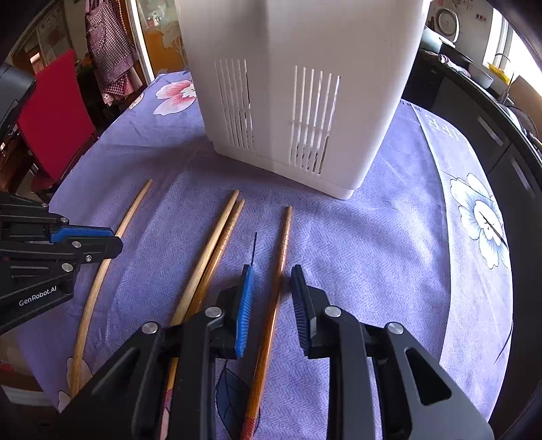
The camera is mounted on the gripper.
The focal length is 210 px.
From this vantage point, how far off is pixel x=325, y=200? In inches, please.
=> 6.1 inches.
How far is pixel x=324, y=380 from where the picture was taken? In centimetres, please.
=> 9.4 centimetres from the camera.
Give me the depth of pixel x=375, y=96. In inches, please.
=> 3.0 inches.
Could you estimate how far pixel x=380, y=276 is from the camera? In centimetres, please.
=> 12.6 centimetres.
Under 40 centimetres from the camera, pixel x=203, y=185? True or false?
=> true
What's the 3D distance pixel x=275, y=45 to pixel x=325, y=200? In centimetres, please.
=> Around 11.3 centimetres, point to point.
